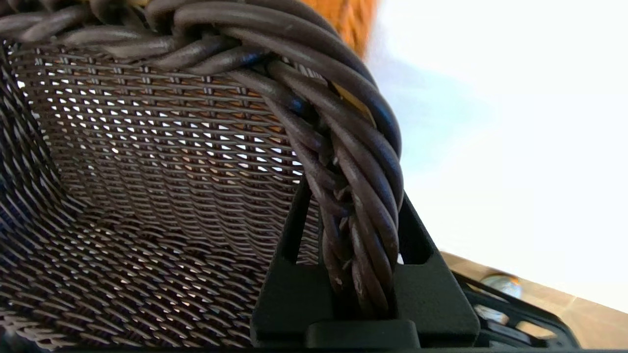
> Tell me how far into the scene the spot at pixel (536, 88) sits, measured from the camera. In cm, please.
31.8 cm
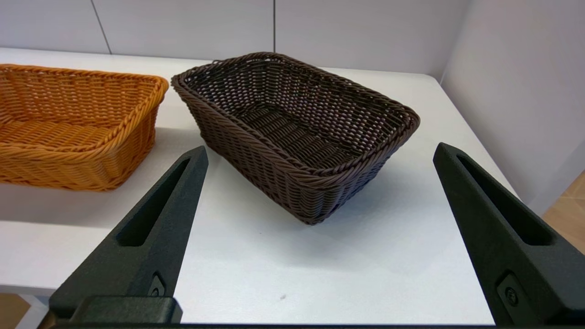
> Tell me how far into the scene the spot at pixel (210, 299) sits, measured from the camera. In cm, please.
28.9 cm
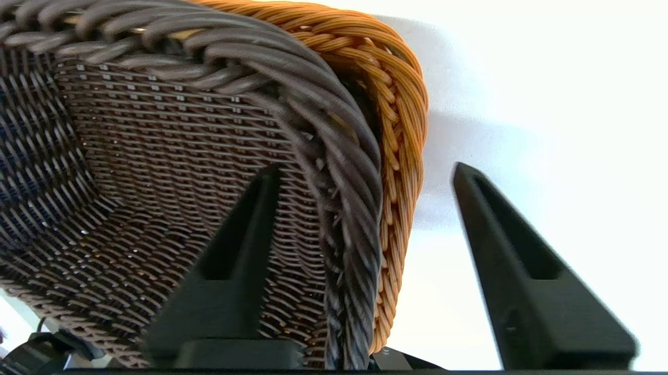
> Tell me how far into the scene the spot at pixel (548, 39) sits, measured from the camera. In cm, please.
20.9 cm
